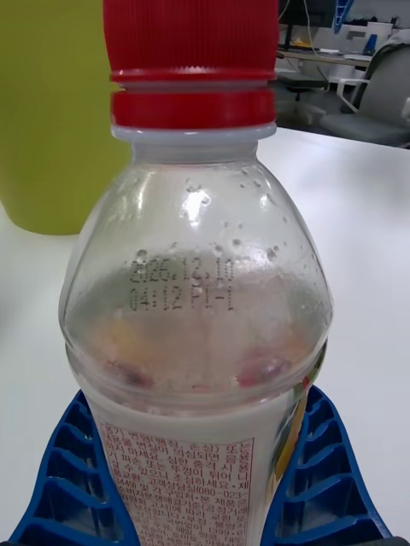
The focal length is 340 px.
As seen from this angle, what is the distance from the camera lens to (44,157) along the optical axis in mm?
310

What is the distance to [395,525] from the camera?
180 mm

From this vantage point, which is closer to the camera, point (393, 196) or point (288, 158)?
point (393, 196)

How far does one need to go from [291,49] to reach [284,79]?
0.53m

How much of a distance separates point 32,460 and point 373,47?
3408mm

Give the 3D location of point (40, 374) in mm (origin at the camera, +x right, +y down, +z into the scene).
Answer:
(-117, 71, 238)

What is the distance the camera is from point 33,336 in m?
0.26

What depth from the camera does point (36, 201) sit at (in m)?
0.34

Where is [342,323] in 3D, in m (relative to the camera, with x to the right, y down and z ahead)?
(0.121, 0.043, 0.292)

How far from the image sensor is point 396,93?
1989mm

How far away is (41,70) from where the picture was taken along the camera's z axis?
10.27 inches

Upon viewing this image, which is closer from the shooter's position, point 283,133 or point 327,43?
point 283,133

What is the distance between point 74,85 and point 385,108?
236.5 cm

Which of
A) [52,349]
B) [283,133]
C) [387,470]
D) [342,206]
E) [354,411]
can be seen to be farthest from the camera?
[283,133]

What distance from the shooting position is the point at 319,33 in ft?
9.22

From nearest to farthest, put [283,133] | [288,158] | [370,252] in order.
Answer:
[370,252] < [288,158] < [283,133]

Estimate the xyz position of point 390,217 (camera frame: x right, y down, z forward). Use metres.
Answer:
(0.250, -0.077, 0.445)

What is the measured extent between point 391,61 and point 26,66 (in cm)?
245.8

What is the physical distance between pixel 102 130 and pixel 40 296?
0.540 ft

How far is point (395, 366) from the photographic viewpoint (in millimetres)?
260

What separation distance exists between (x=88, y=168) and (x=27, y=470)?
0.859 feet

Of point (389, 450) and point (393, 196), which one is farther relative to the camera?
point (393, 196)

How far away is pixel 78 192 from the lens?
34.4cm
